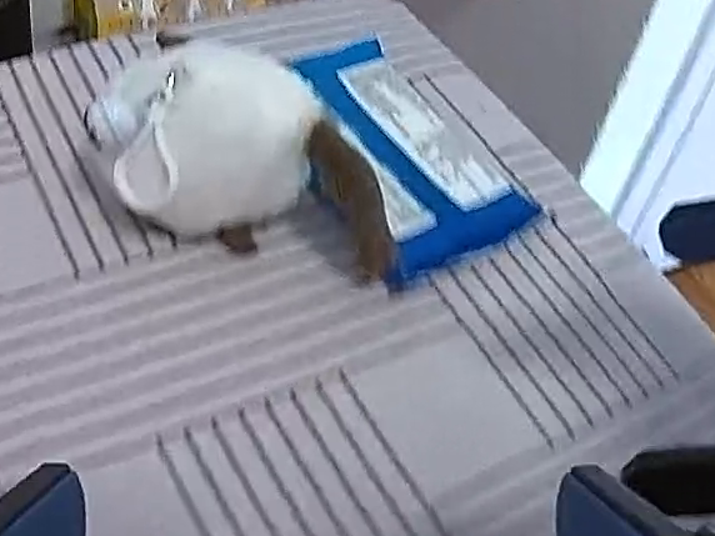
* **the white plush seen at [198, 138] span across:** 83 mm
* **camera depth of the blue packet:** 379 mm
